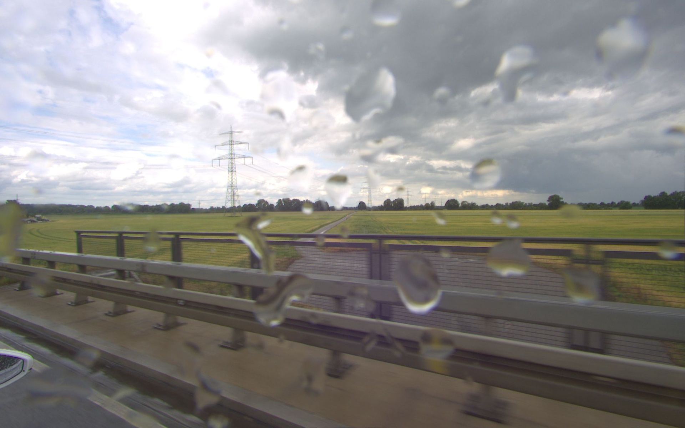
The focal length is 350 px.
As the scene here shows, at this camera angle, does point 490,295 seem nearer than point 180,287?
No

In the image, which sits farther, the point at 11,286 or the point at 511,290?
the point at 511,290

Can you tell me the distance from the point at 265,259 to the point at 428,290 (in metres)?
22.5

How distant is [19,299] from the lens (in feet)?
21.3

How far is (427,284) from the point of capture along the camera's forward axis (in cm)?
2797

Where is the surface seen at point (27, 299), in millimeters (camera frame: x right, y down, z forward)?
(-5800, 1392, 6436)

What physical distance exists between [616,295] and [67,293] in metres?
27.2

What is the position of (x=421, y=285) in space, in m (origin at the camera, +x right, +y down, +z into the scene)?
(6.19, 4.89, 27.63)

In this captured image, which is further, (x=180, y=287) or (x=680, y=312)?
(x=680, y=312)

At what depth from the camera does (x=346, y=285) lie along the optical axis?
1058 inches

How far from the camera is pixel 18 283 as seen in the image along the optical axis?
8063mm

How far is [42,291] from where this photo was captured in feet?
22.4

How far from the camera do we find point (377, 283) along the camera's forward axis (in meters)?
27.8

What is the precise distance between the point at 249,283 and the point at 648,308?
24314mm

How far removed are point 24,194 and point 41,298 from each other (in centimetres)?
3208

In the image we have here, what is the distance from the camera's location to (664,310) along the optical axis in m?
17.9

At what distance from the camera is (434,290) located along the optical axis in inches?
1021

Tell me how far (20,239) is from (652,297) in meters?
86.9

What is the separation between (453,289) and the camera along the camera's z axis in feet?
84.9

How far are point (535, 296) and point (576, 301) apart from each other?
2.44m

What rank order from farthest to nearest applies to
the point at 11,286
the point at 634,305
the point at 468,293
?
the point at 468,293, the point at 634,305, the point at 11,286

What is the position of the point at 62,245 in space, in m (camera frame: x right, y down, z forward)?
(-41.28, 3.51, 51.65)

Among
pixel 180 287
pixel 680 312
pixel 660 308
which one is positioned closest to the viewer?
pixel 180 287
